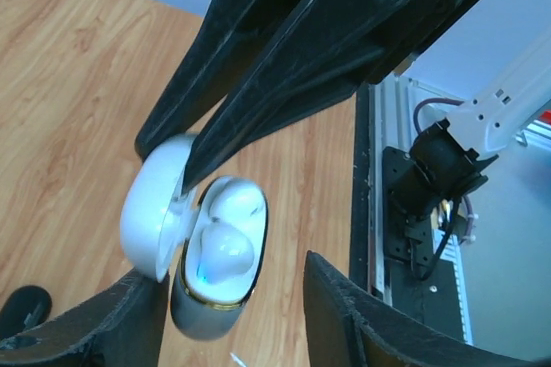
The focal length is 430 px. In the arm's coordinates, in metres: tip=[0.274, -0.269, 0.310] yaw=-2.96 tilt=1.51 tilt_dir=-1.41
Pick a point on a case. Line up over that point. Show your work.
Case: at (216, 300)
Going straight down, the gripper lands at: (235, 259)
Gap right in the image ≈ -0.011 m
Gap up in the image ≈ -0.026 m
Image right, in the arm's axes = (cos(yaw), sin(yaw)) = (cos(-2.96), sin(-2.96)) = (-0.984, -0.181)
Image up, in the arm's axes = (-sin(yaw), cos(yaw)) = (0.181, -0.984)
Move = gap right × image right + gap up × image up = -0.011 × (-0.984, -0.181) + (-0.026) × (0.181, -0.984) = (0.006, 0.028) m
Goal = tip + move = (0.274, -0.269) + (0.006, 0.028) = (0.280, -0.241) m
Distance to move = √(0.006² + 0.028²) = 0.029 m
Lined up already (within 0.02 m)? 0.029 ≥ 0.02, so no
